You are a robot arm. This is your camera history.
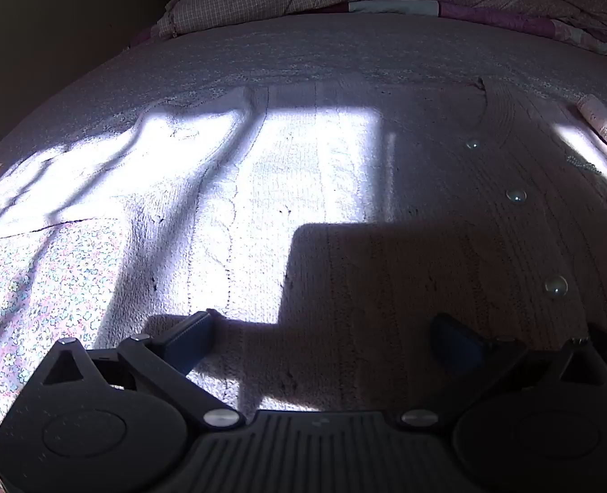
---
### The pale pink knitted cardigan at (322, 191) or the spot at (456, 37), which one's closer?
The pale pink knitted cardigan at (322, 191).

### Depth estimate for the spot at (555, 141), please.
23.0 centimetres.

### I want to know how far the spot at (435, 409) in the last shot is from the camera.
6.1 centimetres.

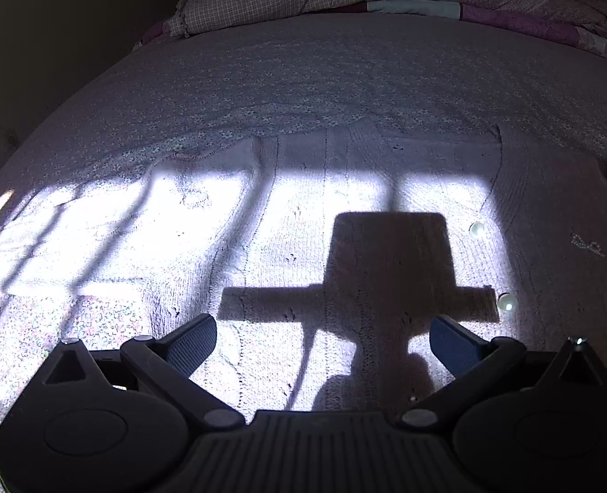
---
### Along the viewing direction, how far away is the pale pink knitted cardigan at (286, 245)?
24.8 centimetres.

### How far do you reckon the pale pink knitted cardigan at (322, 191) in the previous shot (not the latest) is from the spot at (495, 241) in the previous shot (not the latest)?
10.5 centimetres.

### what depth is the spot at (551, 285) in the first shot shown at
13.3 centimetres.

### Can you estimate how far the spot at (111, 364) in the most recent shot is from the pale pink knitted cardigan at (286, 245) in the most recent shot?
17.2 centimetres.

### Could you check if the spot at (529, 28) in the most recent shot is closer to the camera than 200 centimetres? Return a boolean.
True

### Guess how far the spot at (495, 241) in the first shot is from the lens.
15.9 centimetres.

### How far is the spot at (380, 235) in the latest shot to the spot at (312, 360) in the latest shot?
10.5 centimetres.

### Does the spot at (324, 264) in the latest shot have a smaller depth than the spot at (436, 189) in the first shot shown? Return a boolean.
False

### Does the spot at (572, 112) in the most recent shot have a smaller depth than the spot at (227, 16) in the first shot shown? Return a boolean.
True

